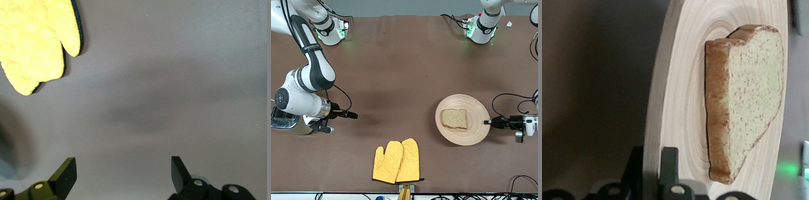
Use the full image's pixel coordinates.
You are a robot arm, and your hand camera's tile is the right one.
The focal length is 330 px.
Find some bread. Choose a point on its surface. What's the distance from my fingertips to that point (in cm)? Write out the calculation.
Where the fingertips would meet: at (653, 178), depth ≈ 16.4 cm
Bread: at (747, 92), depth ≈ 25.5 cm
Ahead = object depth - fingertip depth = 25.5 - 16.4 = 9.1 cm
Right of the fingertips ≈ 6.7 cm
Down from the fingertips ≈ -3.2 cm
Straight-line distance = sqrt(ahead^2 + right^2 + down^2) = sqrt(9.1^2 + 6.7^2 + (-3.2)^2) = 11.7 cm
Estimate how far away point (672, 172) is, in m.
0.136
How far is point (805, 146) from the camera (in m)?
1.129
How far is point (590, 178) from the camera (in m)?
0.229
